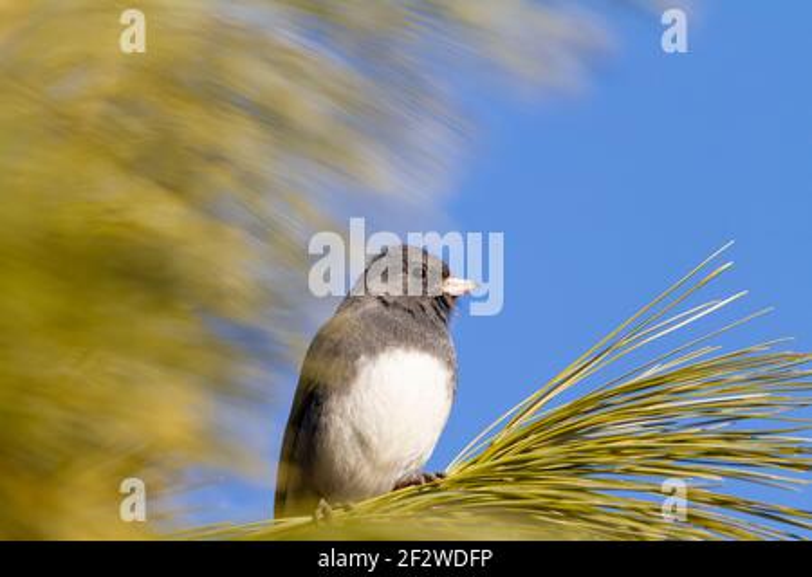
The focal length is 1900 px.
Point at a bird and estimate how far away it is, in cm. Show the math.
Position in the image: (372, 386)
Endpoints: (314, 512), (433, 256)
Size in pixels = sqrt((433 - 314)^2 + (512 - 256)^2) = 282 px
True size ≈ 9.3 cm
Distance = focal length * true size / size in pixels = 1900 * 9.3 / 282 = 62.7 cm
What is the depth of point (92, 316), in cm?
36.0
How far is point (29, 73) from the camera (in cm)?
36.9
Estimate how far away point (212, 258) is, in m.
0.37
